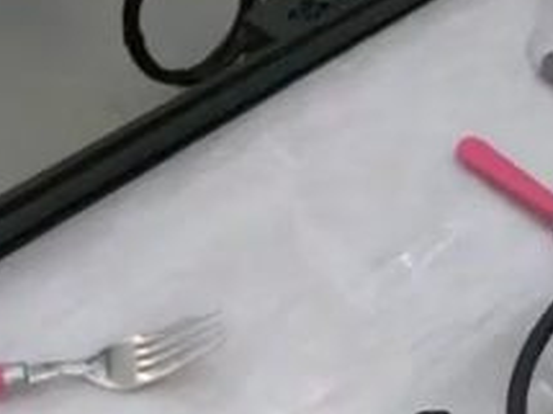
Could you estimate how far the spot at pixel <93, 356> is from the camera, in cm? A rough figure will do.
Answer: 43 centimeters
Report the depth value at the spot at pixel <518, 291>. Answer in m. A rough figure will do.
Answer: 0.44 meters
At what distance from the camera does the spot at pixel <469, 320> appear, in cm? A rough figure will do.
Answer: 43 centimeters
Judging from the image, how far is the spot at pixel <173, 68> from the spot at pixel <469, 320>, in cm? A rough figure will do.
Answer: 127 centimeters
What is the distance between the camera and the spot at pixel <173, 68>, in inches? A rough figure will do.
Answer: 65 inches
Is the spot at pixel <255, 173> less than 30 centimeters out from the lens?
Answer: no
